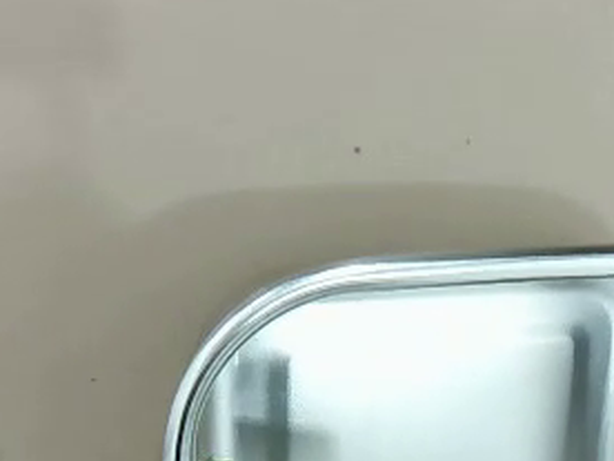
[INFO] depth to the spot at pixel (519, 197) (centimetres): 19
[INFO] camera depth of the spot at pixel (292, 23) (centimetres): 17
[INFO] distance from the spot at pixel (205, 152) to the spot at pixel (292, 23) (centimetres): 3
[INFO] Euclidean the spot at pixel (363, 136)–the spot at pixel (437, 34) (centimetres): 3
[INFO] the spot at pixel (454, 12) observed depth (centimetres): 18
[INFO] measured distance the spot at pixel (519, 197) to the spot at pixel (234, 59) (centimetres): 7
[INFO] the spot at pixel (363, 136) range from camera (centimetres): 18
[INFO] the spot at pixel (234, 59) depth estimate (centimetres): 17
